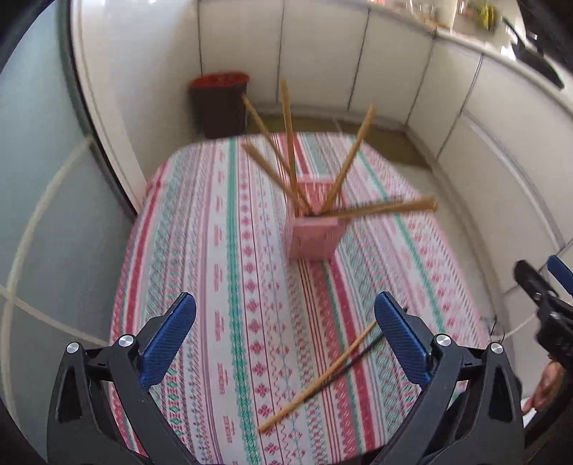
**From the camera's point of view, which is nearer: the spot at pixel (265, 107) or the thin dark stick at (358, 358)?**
The thin dark stick at (358, 358)

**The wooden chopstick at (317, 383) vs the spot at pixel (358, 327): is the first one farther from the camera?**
No

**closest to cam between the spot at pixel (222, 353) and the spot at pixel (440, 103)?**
The spot at pixel (222, 353)

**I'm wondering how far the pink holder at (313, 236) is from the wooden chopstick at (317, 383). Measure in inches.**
About 7.5 inches

